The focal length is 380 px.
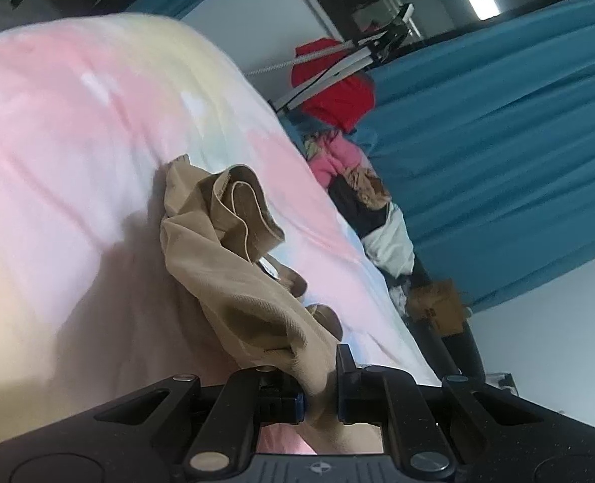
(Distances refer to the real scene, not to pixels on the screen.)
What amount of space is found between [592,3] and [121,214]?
7.242ft

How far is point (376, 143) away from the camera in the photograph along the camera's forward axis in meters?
1.749

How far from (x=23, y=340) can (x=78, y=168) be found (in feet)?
0.518

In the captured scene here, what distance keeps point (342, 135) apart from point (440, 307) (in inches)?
40.93

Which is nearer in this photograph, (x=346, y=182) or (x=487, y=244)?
(x=346, y=182)

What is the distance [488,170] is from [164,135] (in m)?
1.773

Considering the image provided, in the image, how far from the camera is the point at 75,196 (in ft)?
0.879

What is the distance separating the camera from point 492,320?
80.56 inches

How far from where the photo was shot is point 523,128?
5.285 feet

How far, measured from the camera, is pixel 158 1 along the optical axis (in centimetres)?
139.8

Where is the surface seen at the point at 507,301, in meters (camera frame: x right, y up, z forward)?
(1.319, -0.365, 2.077)

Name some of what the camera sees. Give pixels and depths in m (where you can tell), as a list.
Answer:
- pink bed [41,174]: 0.241 m
- tan garment [237,275]

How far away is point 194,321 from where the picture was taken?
1.048ft

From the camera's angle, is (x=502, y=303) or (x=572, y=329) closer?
(x=572, y=329)

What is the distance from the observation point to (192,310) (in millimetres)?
324

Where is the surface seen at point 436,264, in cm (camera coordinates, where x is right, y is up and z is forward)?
(79.5, -12.5, 205.2)

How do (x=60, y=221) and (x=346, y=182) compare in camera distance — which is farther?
(x=346, y=182)

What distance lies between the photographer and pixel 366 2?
1.595 m
